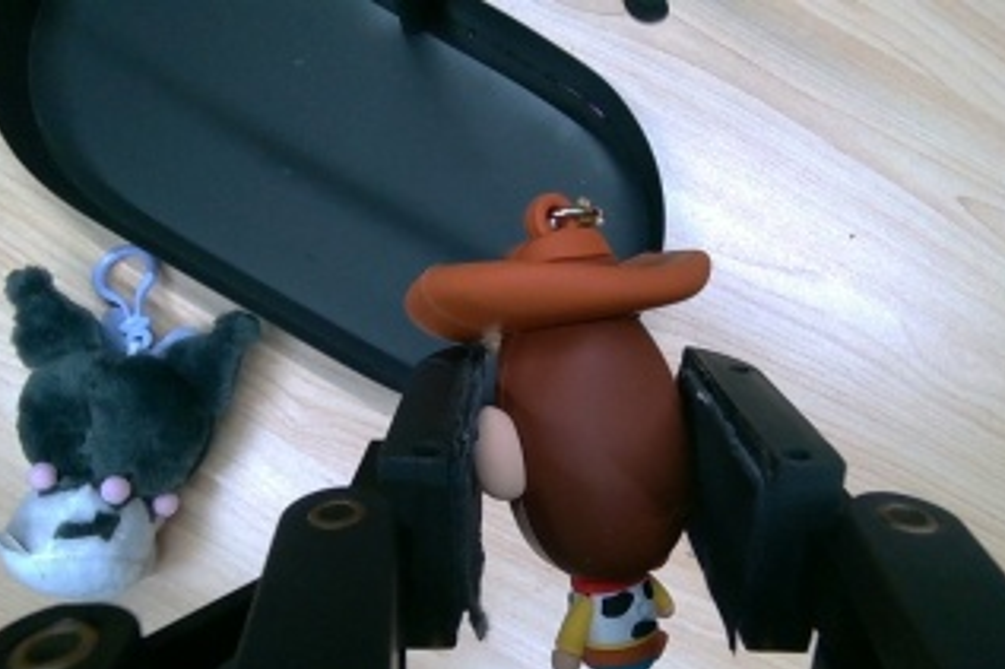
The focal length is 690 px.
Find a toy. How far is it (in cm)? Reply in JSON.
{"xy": [128, 397], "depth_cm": 26.3}
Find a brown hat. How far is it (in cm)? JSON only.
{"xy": [562, 283], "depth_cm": 8.9}
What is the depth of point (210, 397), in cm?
28.0
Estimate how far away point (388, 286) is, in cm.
30.5
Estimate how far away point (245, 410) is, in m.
0.307
